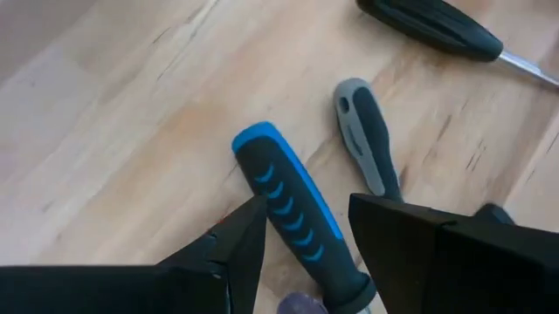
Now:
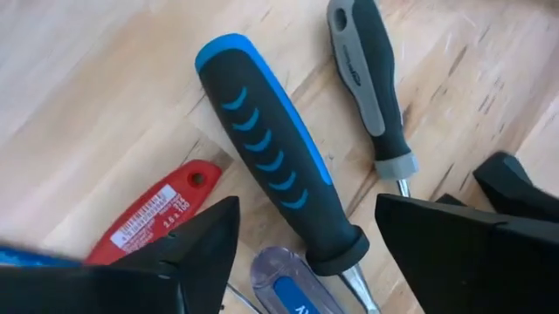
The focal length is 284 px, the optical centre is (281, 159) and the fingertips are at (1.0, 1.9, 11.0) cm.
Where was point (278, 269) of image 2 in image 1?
[300, 313]
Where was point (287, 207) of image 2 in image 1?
[307, 260]
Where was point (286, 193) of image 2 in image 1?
[306, 248]
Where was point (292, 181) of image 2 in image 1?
[310, 238]
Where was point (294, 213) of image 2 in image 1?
[313, 264]
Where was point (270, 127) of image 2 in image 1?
[292, 195]
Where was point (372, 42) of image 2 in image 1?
[370, 123]
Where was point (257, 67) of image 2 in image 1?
[280, 149]
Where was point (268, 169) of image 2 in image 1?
[291, 228]
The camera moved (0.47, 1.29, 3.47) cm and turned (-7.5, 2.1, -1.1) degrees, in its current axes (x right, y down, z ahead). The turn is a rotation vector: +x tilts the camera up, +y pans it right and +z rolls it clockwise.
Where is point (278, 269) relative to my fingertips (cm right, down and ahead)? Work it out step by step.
Same point in image 1: (300, 313)
Lens distortion: small
With the camera's turn undone = (300, 313) rotated by (7.5, -2.1, 1.1) degrees = (286, 268)
Disparity in x = 286 − 278 = 8 px, too small to triangulate
Estimated depth ≈ 14.4 cm
Right of the camera = (x − centre x) × depth ÷ focal length = (278 − 281) × 14.4 ÷ 284 = -0.2 cm
Down from the camera = (y − centre y) × depth ÷ focal length = (269 − 159) × 14.4 ÷ 284 = 5.6 cm
Offset = (right, down, depth) − fingertips = (-0.2, 5.6, 14.4) − (1.0, 1.9, 11.0) = (-1.2, 3.7, 3.4) cm
Between the fingers? no
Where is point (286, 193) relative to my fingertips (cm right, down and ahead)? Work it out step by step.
Same point in image 1: (306, 248)
Lens distortion: small
With the camera's turn undone = (306, 248) rotated by (7.5, -2.1, 1.1) degrees = (294, 209)
Disparity in y = 209 − 193 = 16 px
Pixels from centre = 209 − 159 = 50 px
Depth = (focal length × move down − pixels from centre × move ahead) ÷ disparity = (284 × 1.29 − 50 × 3.47) ÷ 16 = (366.36 − 173.5) ÷ 16 = 192.86 ÷ 16 = 12.1 cm
Right of the camera = (x − centre x) × depth ÷ focal length = (286 − 281) × 12.1 ÷ 284 = 0.2 cm
Down from the camera = (y − centre y) × depth ÷ focal length = (193 − 159) × 12.1 ÷ 284 = 1.4 cm
Offset = (right, down, depth) − fingertips = (0.2, 1.4, 12.1) − (1.0, 1.9, 11.0) = (-0.8, -0.5, 1.1) cm
Between the fingers? maybe
